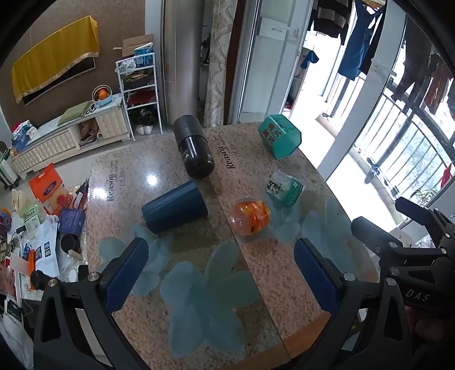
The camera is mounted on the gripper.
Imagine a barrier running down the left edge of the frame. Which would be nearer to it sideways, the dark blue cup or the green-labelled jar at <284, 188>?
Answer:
The dark blue cup
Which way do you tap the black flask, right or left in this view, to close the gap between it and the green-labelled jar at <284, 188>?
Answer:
Right
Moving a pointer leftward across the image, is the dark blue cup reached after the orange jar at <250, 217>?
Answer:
Yes
